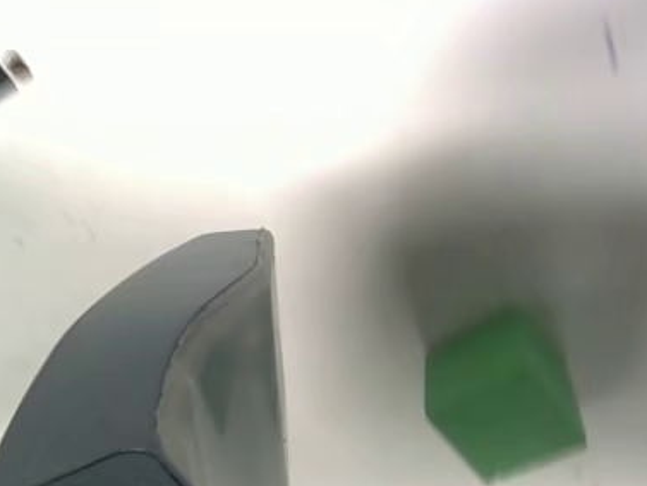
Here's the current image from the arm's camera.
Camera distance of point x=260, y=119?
230 mm

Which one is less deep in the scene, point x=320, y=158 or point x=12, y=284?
Point x=320, y=158

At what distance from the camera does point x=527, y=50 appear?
211 mm

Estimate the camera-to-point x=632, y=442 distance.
279 mm

